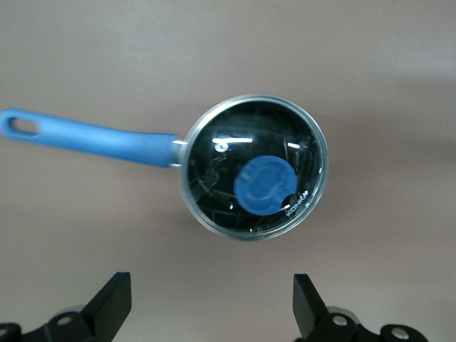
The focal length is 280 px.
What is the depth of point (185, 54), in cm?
35.2
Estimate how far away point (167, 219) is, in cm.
40.9
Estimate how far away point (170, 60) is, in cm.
35.1
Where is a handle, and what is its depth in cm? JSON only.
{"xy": [151, 149], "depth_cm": 29.6}
